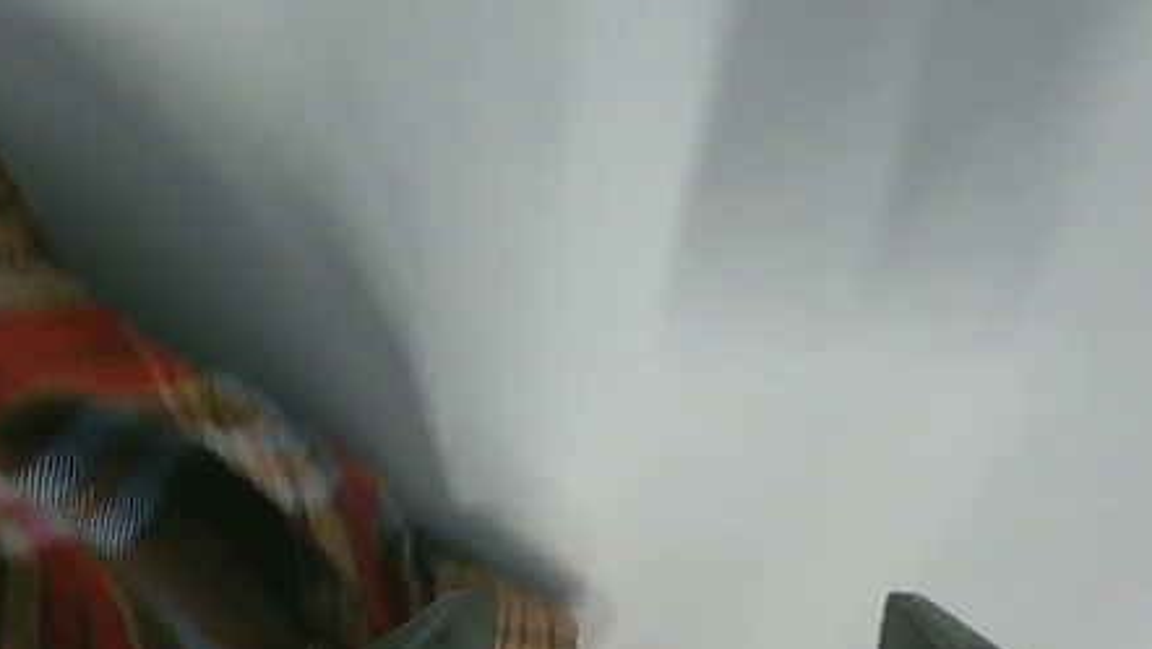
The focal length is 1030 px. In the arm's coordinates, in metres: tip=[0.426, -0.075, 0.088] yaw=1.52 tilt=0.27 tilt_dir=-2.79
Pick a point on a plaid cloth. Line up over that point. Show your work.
Plaid cloth: at (110, 556)
Spot straight below the gripper: (733, 308)
Gap right in the picture ≈ -0.124 m
Gap up in the picture ≈ -0.036 m
Picture right, in the arm's axes = (cos(yaw), sin(yaw)) = (cos(1.52), sin(1.52)) = (0.051, 0.999)
Picture up, in the arm's axes = (-sin(yaw), cos(yaw)) = (-0.999, 0.051)
Move = gap right * picture right + gap up * picture up = -0.124 * (0.051, 0.999) + (-0.036) * (-0.999, 0.051) = (0.030, -0.126) m
Goal = tip + move = (0.426, -0.075) + (0.030, -0.126) = (0.456, -0.201) m
Length of the move = sqrt(0.030^2 + (-0.126)^2) = 0.130 m
Lined up already (within 0.02 m)? 0.130 >= 0.02, so no
